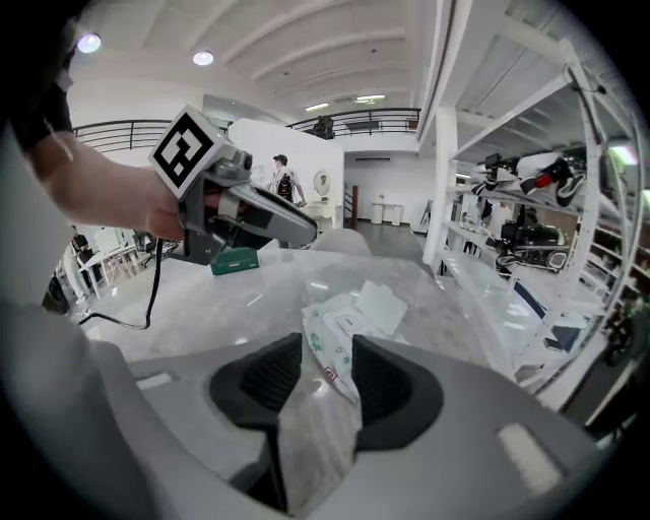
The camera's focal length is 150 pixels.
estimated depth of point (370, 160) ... 481 cm
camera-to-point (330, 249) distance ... 82 cm
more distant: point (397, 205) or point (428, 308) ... point (397, 205)
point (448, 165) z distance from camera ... 157 cm
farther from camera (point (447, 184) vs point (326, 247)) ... point (447, 184)
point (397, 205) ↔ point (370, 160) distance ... 189 cm
